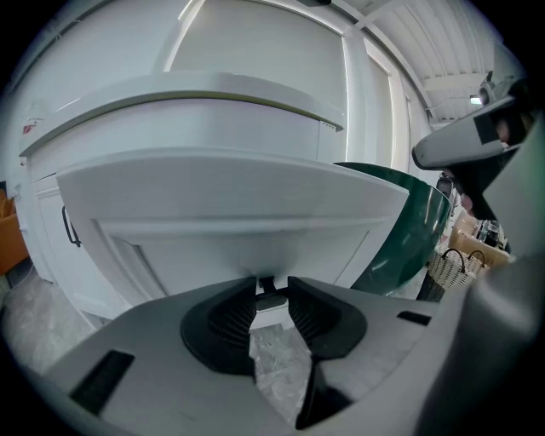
Question: From the camera, how far is pixel (360, 137)? (Unit: m) No need to be exact.
Answer: It's 0.93 meters away.

Question: In this picture, how far from the camera is pixel (181, 270)? (Unit: m) No need to be exact.
Answer: 0.08 meters or so.

Question: Say whether pixel (281, 147) is located less than 0.41 meters from the camera that shot this.
Answer: yes

Question: From this vantage point, how far off is pixel (289, 263)? (Unit: m) No need to be exact.
Answer: Somewhere near 0.11 meters.

Question: Please compute the straight-line distance between pixel (318, 115) and pixel (181, 270). (Unit: m) No need to be exact.
Answer: roughly 0.34 meters

